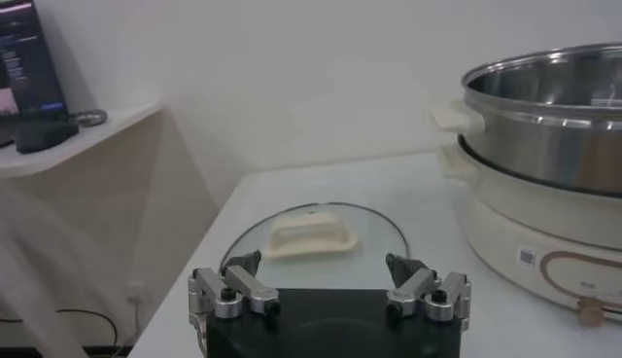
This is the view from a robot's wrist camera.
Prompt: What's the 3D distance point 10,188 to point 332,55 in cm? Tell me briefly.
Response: In the real scene, point 10,188 and point 332,55 are separated by 102.3 centimeters, point to point.

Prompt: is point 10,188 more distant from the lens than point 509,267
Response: yes

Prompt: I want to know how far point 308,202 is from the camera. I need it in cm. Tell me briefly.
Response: In this image, the depth of point 308,202 is roughly 62.3 centimeters.

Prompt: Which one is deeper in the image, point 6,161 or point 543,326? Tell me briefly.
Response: Of point 543,326 and point 6,161, the one farther from the camera is point 6,161.

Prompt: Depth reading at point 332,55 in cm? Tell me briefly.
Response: Relative to the camera, point 332,55 sits at a depth of 67.0 centimeters.

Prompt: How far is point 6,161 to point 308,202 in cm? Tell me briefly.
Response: Going straight from point 6,161 to point 308,202 covers 50.2 centimeters.

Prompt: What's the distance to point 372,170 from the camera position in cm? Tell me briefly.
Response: In this image, the depth of point 372,170 is roughly 69.6 centimeters.

